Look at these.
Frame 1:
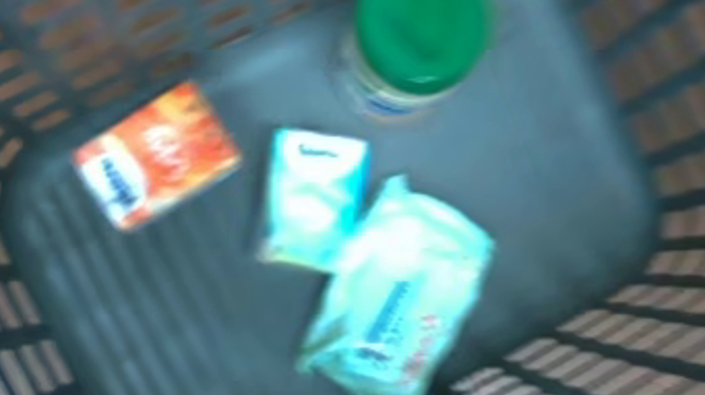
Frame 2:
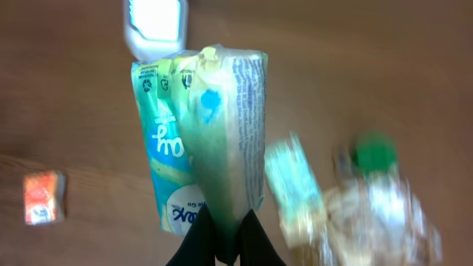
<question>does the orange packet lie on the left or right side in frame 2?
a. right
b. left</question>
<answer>b.</answer>
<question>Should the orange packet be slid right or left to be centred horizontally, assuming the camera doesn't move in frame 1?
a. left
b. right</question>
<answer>b.</answer>
